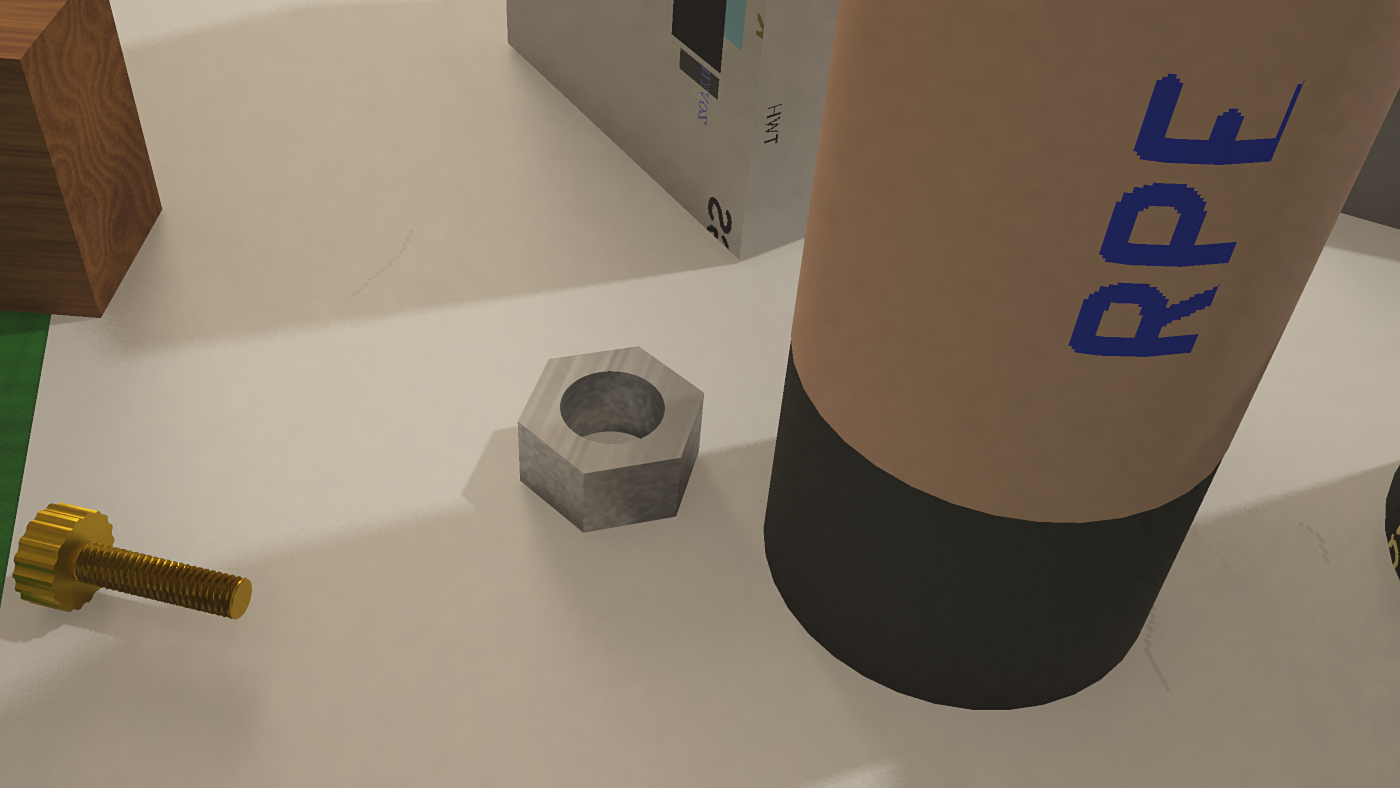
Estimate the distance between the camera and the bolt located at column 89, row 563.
About 18.7 cm
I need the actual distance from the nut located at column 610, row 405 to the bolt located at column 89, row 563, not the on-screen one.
About 8.0 cm
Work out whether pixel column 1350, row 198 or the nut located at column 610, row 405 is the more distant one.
Pixel column 1350, row 198
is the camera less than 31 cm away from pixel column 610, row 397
Yes
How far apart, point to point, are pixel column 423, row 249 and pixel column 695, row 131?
About 5.6 cm
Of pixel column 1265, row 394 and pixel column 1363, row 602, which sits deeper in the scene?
Pixel column 1265, row 394
